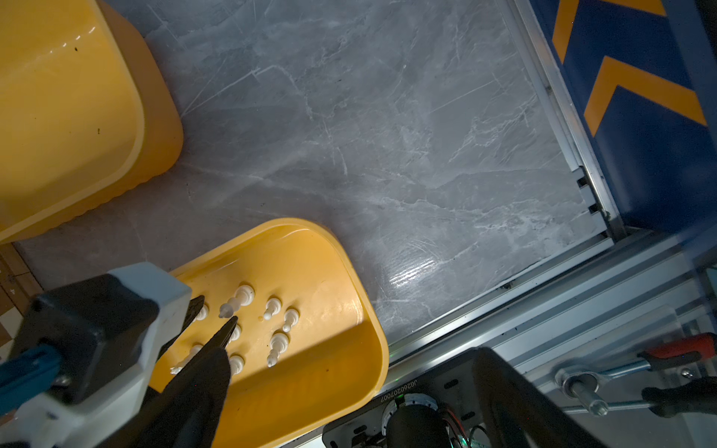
Q1. The yellow tray located at <287, 257> to the right of fingertips?
A1. no

Q2. If the gripper's fingertips can go 30 cm, is the white pawn located at <292, 314> close enough to reach in a straight line?
A2. yes

Q3. If the camera-carrying gripper advances 6.8 cm, do the fingertips travel past the point even with the yellow tray located at <287, 257>?
A3. no

